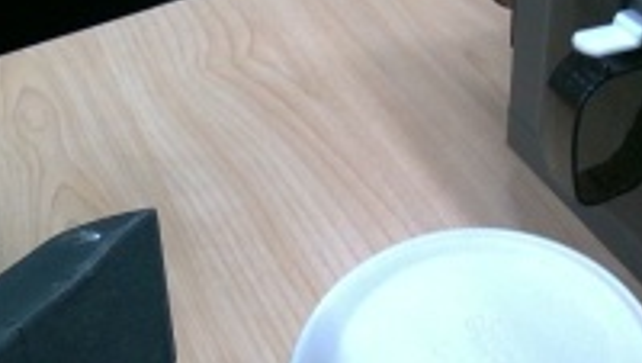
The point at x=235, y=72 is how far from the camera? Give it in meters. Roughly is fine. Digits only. 0.46
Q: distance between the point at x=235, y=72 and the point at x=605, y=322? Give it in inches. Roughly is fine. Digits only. 14
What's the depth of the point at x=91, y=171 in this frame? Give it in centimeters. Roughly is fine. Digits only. 41
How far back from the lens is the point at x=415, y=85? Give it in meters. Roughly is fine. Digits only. 0.42
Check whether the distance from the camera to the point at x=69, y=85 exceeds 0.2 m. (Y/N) Y
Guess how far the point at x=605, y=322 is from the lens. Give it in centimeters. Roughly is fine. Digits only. 14
